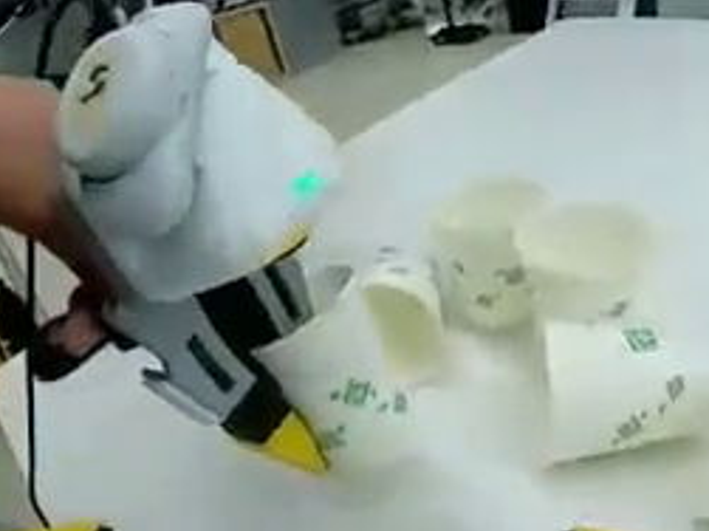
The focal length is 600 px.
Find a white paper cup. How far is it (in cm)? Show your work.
Position in the image: (481, 278)
Edges: (474, 325), (489, 179)
Size in the image = sqrt((489 - 474)**2 + (325 - 179)**2) = 147 px
Actual size ~ 9.3 cm
Depth = focal length * actual size / size in the image = 600 * 9.3 / 147 = 38.0 cm
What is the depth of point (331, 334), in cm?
25.1
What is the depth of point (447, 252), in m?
0.35
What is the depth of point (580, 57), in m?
0.86
